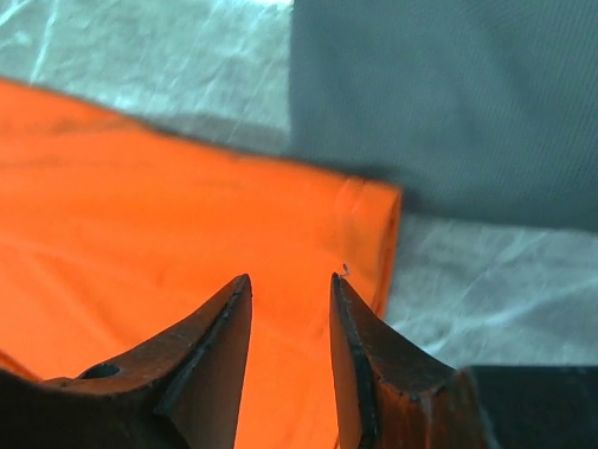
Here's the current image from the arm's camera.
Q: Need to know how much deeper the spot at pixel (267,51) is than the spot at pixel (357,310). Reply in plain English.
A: The spot at pixel (267,51) sits deeper in the scene than the spot at pixel (357,310), by 6.6 centimetres.
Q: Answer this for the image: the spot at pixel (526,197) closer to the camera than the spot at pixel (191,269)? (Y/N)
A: Y
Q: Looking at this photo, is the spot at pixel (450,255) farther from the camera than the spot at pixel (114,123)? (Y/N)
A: N
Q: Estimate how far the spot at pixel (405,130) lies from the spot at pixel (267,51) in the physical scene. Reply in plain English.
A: Measured point to point, the spot at pixel (267,51) and the spot at pixel (405,130) are 6.4 centimetres apart.
